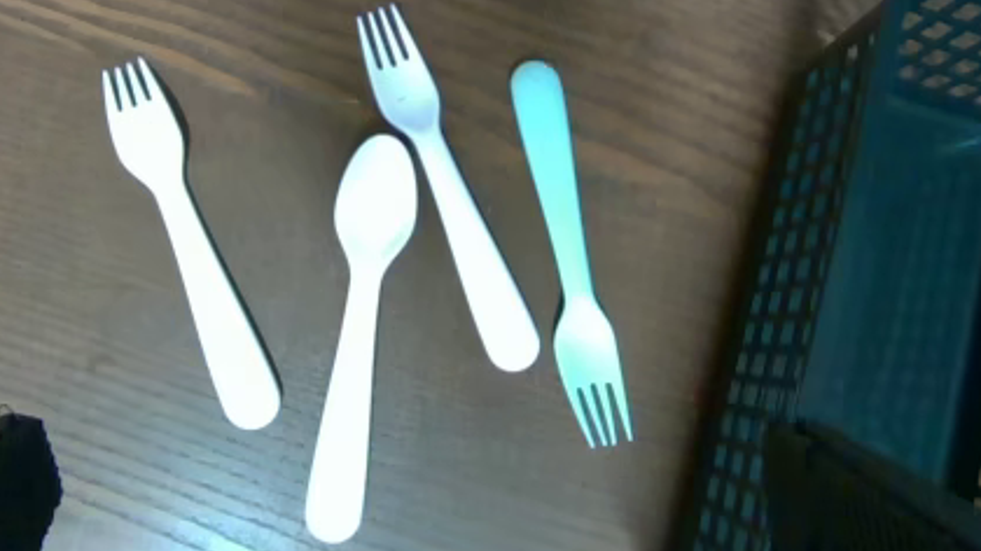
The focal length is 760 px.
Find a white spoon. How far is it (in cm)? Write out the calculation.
Pixel: (377, 192)
Endpoints: (343, 539), (382, 137)
Span in pixels = sqrt((382 - 343)**2 + (539 - 137)**2) = 404 px
Real span ~ 16.0 cm
Depth = focal length * real span / span in pixels = 760 * 16.0 / 404 = 30.1 cm
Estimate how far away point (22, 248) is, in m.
0.305
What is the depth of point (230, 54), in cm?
32.3
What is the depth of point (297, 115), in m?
0.321
